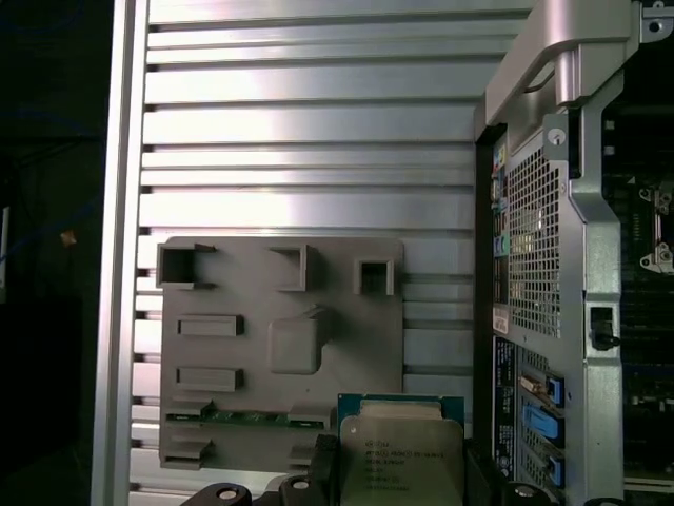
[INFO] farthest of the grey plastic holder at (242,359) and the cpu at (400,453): the grey plastic holder
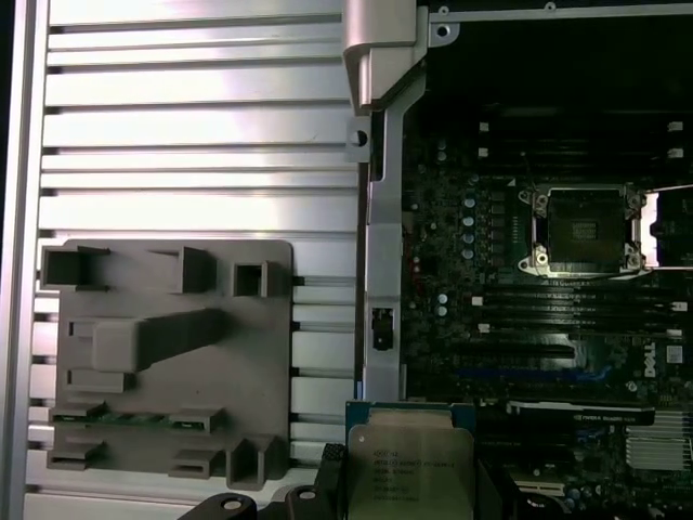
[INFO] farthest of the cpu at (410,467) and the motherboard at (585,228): the motherboard
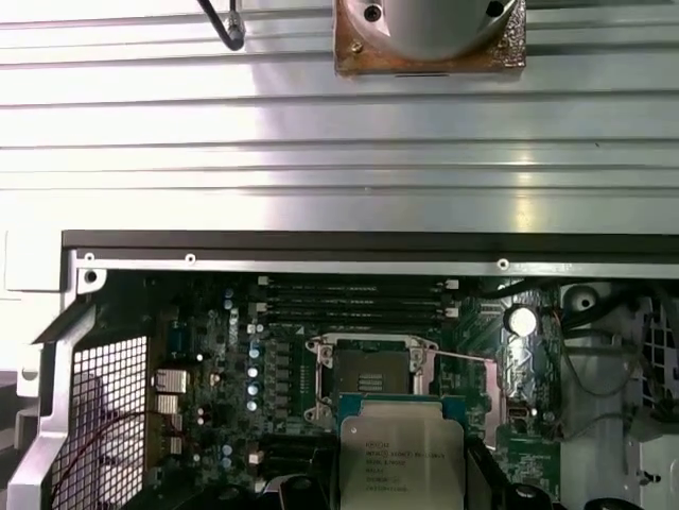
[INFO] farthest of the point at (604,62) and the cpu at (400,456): the point at (604,62)
